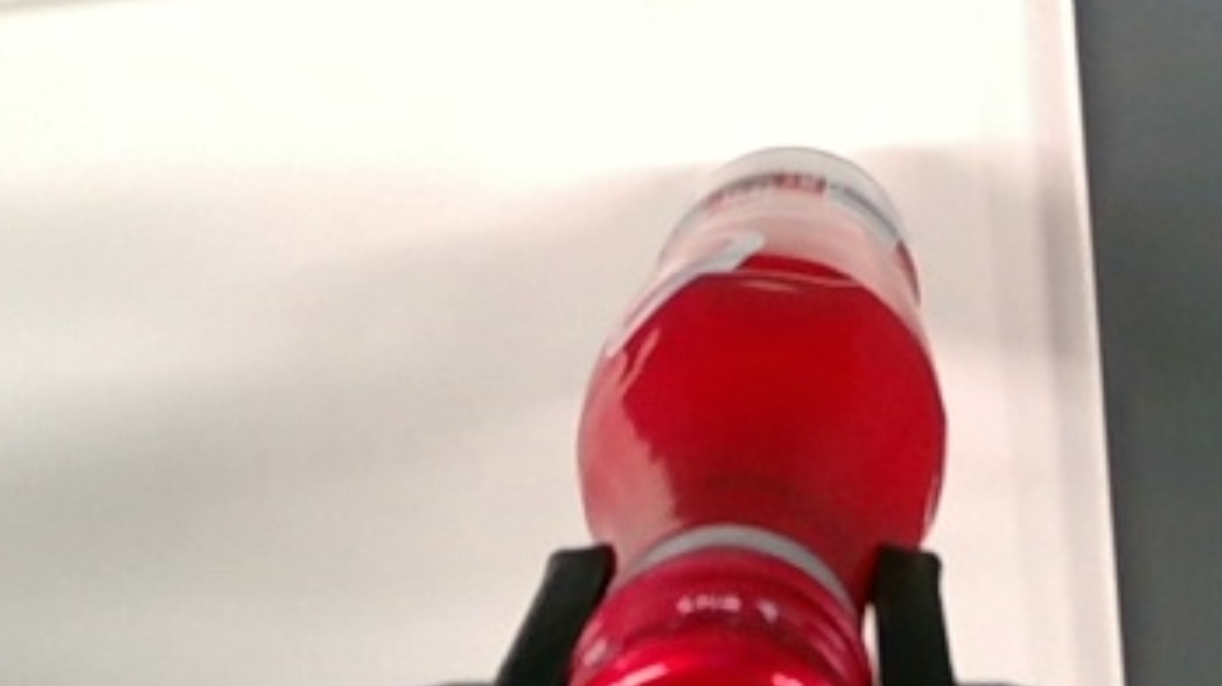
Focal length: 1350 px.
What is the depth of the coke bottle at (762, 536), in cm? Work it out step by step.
Real span: about 4.0 cm
Edges: (589, 524), (918, 547)
Span in pixels = sqrt((918 - 589)^2 + (547 - 524)^2) = 330 px
Depth = focal length * real span / span in pixels = 1350 * 4.0 / 330 = 16.4 cm
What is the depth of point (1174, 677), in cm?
38.0
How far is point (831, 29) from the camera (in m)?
0.341
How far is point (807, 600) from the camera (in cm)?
12.6
